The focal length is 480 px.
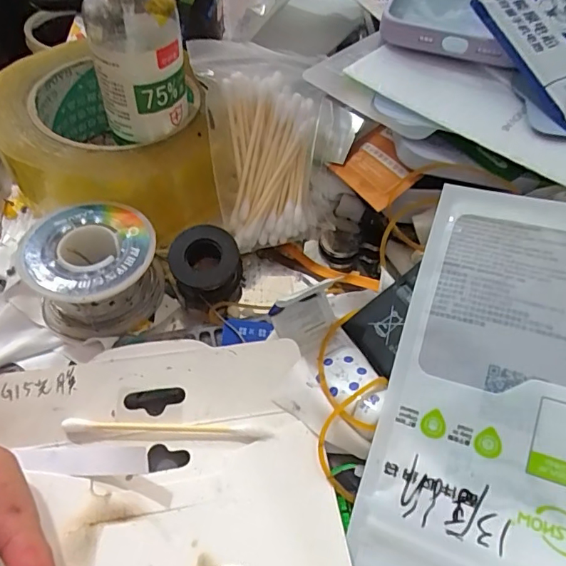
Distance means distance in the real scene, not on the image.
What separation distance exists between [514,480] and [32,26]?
4.586 ft

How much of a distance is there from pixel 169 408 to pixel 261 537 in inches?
2.22

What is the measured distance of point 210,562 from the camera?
6.01 inches

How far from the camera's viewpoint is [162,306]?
0.217 metres

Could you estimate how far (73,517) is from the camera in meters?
0.158

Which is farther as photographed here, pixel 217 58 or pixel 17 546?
pixel 217 58

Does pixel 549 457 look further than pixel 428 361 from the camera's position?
No

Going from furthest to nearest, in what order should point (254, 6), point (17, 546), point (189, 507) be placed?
point (254, 6) > point (189, 507) > point (17, 546)

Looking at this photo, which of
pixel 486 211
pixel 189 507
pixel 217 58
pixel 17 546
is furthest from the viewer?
pixel 217 58

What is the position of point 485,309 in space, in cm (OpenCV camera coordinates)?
(7.2, 0.9, 16.9)

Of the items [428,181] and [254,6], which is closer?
[428,181]

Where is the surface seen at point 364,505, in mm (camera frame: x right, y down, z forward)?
(28, 75, 161)

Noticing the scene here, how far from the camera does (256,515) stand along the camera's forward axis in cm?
16.1

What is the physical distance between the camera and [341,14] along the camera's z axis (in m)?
0.360

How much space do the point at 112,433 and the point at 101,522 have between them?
0.030 m

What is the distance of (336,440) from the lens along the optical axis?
17.7 centimetres

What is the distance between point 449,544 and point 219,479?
0.077 metres

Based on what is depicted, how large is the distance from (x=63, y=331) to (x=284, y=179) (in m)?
0.122

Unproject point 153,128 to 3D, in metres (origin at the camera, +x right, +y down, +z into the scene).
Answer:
(-0.061, -0.073, 0.225)

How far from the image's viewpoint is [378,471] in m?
0.165

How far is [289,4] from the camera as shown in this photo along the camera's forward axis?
0.383 metres

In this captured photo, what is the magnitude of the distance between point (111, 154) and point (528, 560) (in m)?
0.217
